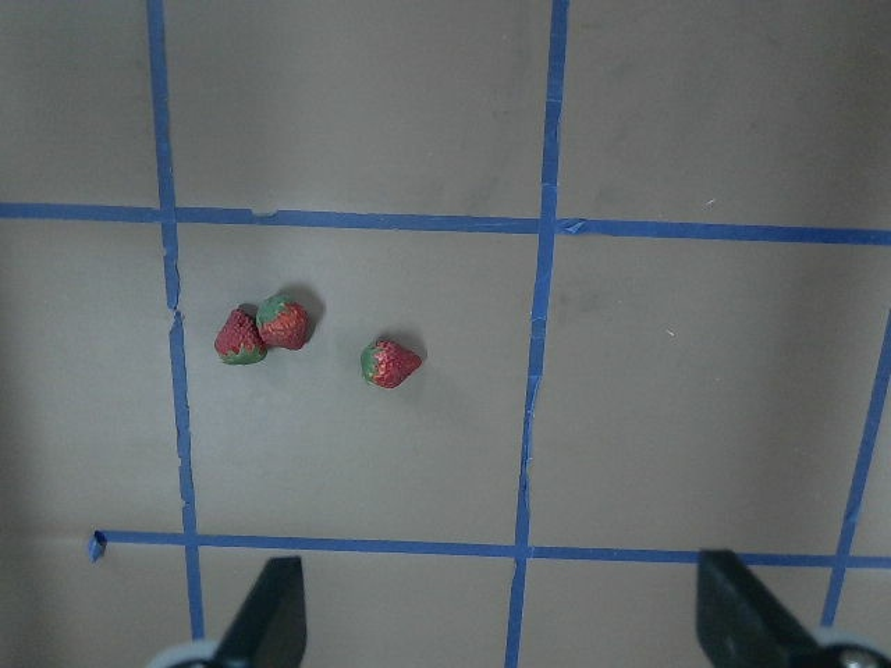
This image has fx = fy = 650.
Prompt: State whether the strawberry at pixel column 387, row 362 appears left or right of the gripper.
1: left
2: right
Response: 1

Prompt: What is the projected distance from the fingertips to the strawberry at pixel column 387, row 362 along the approach direction?
1: 5.9 cm
2: 25.1 cm
3: 12.2 cm
4: 2.9 cm
Response: 2

Prompt: Which direction along the image's vertical axis must the gripper shift to point at the strawberry at pixel column 387, row 362?
1: down
2: up
Response: 2

